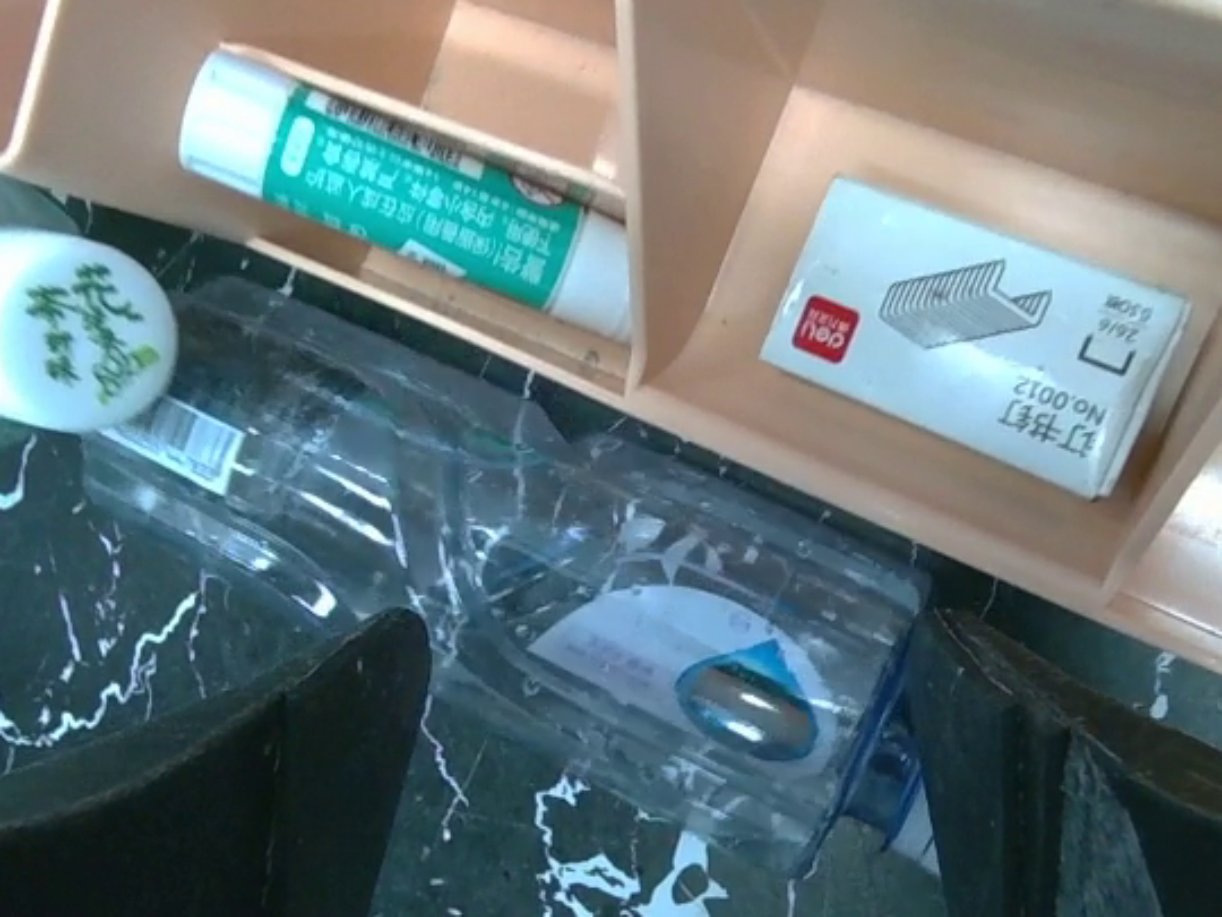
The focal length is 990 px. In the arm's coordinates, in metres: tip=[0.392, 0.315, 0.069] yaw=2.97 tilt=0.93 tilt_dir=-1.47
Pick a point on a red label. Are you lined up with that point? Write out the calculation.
Red label: pixel (827, 324)
Spot straight below the gripper: (736, 607)
Gap right in the image: about 0.024 m
Gap up in the image: about 0.046 m
Image right, in the arm's axes = (cos(yaw), sin(yaw)) = (cos(2.97), sin(2.97)) = (-0.985, 0.171)
Image up, in the arm's axes = (-sin(yaw), cos(yaw)) = (-0.171, -0.985)
Move = gap right * image right + gap up * image up = 0.024 * (-0.985, 0.171) + 0.046 * (-0.171, -0.985) = (-0.032, -0.041) m
Goal = tip + move = (0.392, 0.315) + (-0.032, -0.041) = (0.360, 0.274) m
Distance to move = sqrt((-0.032)^2 + (-0.041)^2) = 0.052 m
Lined up (within 0.02 m)? 0.052 >= 0.02, so no
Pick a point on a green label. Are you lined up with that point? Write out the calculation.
Green label: pixel (360, 175)
Spot straight below the gripper: (736, 607)
Gap right in the image: about -0.045 m
Gap up in the image: about 0.069 m
Image right, in the arm's axes = (cos(yaw), sin(yaw)) = (cos(2.97), sin(2.97)) = (-0.985, 0.171)
Image up, in the arm's axes = (-sin(yaw), cos(yaw)) = (-0.171, -0.985)
Move = gap right * image right + gap up * image up = -0.045 * (-0.985, 0.171) + 0.069 * (-0.171, -0.985) = (0.033, -0.076) m
Goal = tip + move = (0.392, 0.315) + (0.033, -0.076) = (0.425, 0.239) m
Distance to move = sqrt(0.033^2 + (-0.076)^2) = 0.083 m
Lined up (within 0.02 m)? 0.083 >= 0.02, so no
